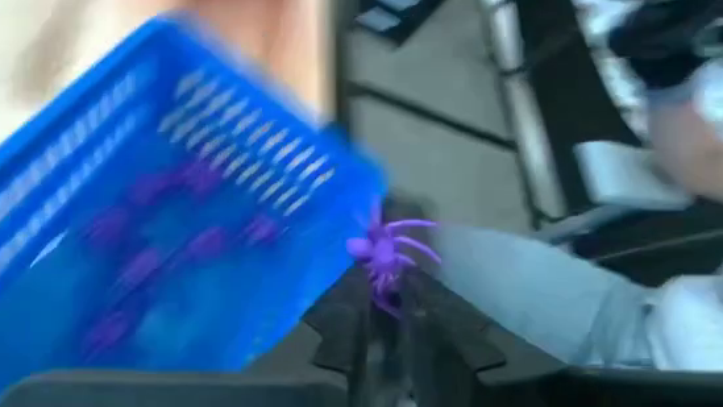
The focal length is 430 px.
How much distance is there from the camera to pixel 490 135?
1.882 meters

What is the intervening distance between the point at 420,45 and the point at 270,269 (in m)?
1.793

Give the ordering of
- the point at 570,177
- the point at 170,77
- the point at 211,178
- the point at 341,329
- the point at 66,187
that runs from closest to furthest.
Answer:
the point at 341,329, the point at 66,187, the point at 170,77, the point at 211,178, the point at 570,177

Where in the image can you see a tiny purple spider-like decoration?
(389, 249)

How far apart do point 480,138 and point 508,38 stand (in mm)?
836

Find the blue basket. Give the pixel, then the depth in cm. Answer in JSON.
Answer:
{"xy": [150, 249], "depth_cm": 17.9}

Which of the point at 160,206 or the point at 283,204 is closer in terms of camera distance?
the point at 160,206

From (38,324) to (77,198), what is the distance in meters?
0.048

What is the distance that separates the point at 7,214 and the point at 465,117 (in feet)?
5.961

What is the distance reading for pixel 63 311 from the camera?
154mm

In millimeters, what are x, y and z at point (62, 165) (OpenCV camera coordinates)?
(-103, -13, 143)

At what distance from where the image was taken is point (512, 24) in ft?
7.701

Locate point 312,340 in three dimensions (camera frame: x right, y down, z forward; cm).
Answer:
(-0.8, 2.1, 6.6)

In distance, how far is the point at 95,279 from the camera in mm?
163

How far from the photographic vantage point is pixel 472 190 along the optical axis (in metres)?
1.669

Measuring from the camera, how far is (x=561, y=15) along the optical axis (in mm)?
2091

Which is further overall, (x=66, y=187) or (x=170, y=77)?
(x=170, y=77)

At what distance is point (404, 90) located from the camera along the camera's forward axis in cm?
165.8

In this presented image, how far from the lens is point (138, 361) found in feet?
0.529
